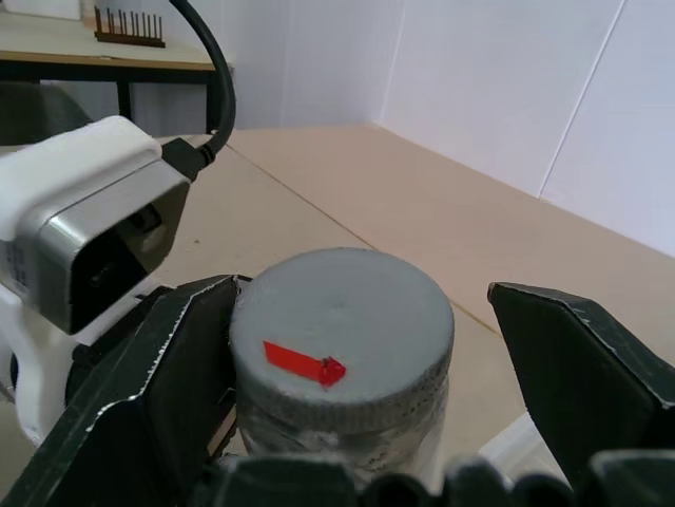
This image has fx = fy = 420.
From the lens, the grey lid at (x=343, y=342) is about 7.7cm away.
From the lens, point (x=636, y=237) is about 57.9cm away.
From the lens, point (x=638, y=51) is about 53.3cm away.
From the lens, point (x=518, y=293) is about 9.1cm away.
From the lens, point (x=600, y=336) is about 6.7cm away.
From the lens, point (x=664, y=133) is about 53.2cm away.
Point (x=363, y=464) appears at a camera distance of 7.3cm.
